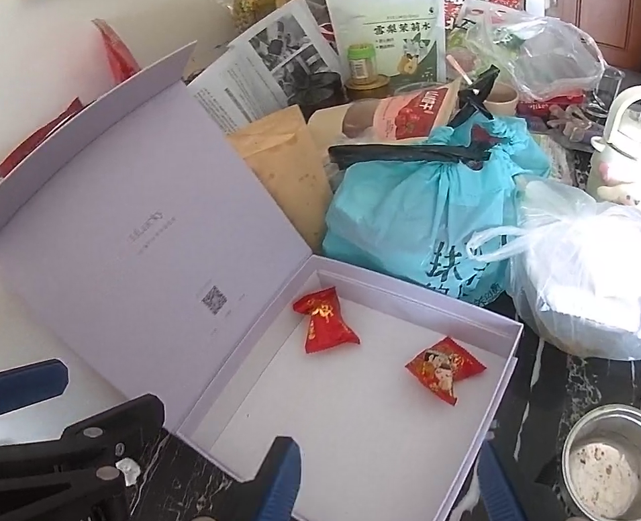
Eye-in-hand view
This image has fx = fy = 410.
### Estimate depth: the point at (240,434). (Unit: mm) No need to be exact.
approx. 355 millimeters

### Which is the more distant of the point at (125,221) and the point at (413,330)?
the point at (413,330)

### Check whether the distance from the camera to the point at (422,120) exceeds 300 millimeters.
yes

### I want to know how far the point at (427,424) is from the camera. (Unit: mm) No need to be exact.
approx. 323 millimeters

### Who's farther from the camera here, the point at (534,66) or the point at (554,282)?
the point at (534,66)

### How long would a straight line from the point at (413,330) to the point at (125,221) be in mm? No need to be exact.
approx. 283 millimeters

